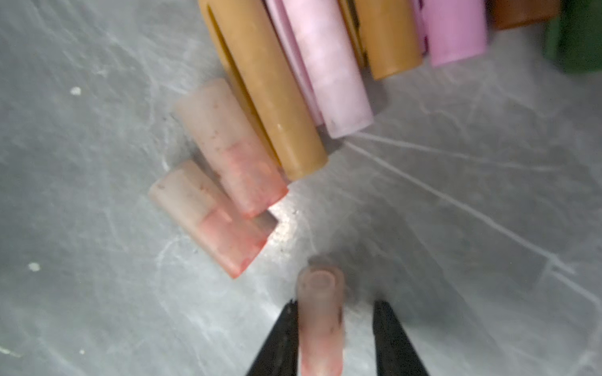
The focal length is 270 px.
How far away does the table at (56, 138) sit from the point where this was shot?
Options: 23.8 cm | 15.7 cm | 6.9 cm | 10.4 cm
10.4 cm

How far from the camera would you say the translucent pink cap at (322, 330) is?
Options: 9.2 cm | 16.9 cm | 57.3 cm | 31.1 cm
9.2 cm

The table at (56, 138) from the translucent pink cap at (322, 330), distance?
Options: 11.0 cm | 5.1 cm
11.0 cm

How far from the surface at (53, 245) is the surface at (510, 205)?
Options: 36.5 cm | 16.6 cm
16.6 cm

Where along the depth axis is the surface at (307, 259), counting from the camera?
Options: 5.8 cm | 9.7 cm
9.7 cm

